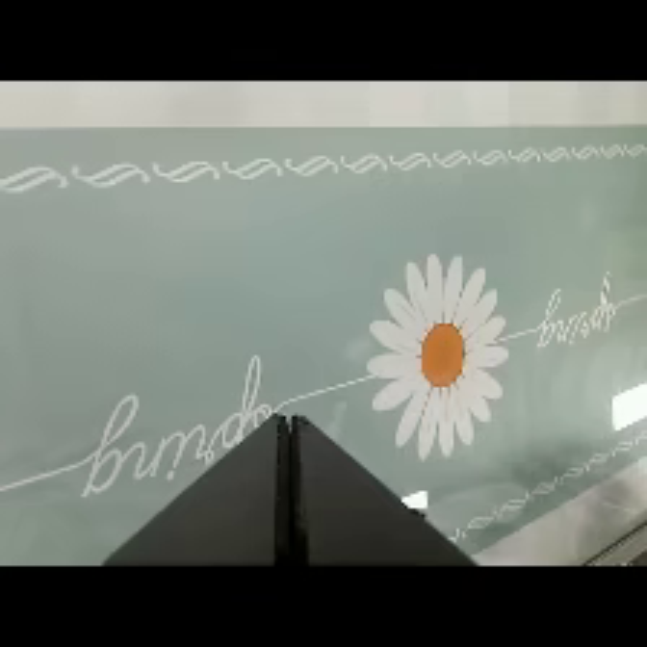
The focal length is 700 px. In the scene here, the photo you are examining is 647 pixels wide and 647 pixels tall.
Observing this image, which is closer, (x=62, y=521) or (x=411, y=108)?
(x=62, y=521)

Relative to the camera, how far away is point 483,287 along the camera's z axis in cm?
42.9

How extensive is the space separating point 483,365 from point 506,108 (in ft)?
0.53

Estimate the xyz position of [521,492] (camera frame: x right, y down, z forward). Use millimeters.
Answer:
(145, 104, 458)

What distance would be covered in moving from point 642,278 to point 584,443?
143 millimetres

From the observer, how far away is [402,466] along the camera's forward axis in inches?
15.40

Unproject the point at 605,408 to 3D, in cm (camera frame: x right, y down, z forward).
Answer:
(22.6, 5.5, 51.6)

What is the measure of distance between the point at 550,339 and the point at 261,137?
0.26 m

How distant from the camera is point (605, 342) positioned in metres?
0.51

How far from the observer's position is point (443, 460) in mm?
411

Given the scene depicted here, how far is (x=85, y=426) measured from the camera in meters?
0.28

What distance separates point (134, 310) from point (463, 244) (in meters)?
0.21

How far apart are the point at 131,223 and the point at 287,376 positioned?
0.11 metres

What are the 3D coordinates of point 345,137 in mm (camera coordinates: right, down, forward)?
(22, -101, 356)

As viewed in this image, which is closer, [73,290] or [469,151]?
[73,290]

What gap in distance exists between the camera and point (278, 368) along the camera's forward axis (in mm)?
338

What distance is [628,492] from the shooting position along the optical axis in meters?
0.54

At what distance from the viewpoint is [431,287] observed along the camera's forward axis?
401 mm

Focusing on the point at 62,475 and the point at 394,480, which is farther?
the point at 394,480

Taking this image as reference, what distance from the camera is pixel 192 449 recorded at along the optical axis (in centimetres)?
31.3

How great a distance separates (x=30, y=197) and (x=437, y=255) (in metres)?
0.23
